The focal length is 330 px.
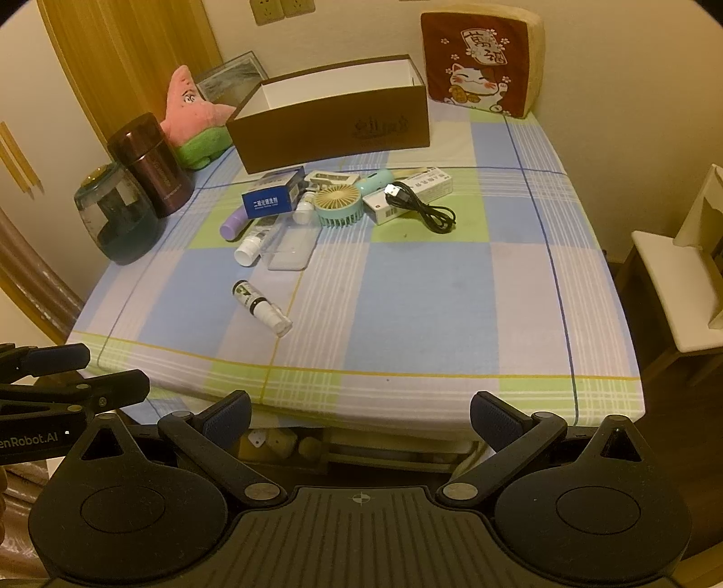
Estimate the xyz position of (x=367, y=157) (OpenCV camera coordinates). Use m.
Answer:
(0.011, -0.267, 0.541)

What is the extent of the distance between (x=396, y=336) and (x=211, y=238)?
340mm

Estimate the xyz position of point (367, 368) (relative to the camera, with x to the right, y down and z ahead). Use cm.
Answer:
(0.7, 5.2, 31.7)

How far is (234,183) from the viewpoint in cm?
57.5

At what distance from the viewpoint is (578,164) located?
2.681 feet

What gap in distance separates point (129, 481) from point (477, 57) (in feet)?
2.496

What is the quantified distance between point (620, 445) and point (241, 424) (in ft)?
0.399

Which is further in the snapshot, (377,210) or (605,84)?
(605,84)

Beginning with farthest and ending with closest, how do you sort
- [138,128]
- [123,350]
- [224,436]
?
[138,128] > [123,350] > [224,436]

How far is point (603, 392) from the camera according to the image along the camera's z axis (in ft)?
0.830

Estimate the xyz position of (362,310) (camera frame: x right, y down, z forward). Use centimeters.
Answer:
(0.2, -0.2, 35.6)

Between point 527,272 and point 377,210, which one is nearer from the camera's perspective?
point 527,272

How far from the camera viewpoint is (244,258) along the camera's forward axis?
415 millimetres

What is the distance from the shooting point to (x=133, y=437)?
7.1cm

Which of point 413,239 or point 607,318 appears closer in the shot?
point 607,318

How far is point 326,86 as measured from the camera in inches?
25.02

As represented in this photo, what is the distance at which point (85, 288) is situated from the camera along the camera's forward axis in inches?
40.52

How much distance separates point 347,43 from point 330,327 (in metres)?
0.795

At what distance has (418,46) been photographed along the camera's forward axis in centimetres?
66.2

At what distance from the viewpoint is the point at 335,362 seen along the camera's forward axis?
32.6 cm

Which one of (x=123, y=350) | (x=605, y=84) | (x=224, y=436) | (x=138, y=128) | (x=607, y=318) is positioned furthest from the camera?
(x=605, y=84)

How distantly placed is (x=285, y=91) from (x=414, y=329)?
64.8 cm

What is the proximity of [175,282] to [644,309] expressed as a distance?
124.9 centimetres
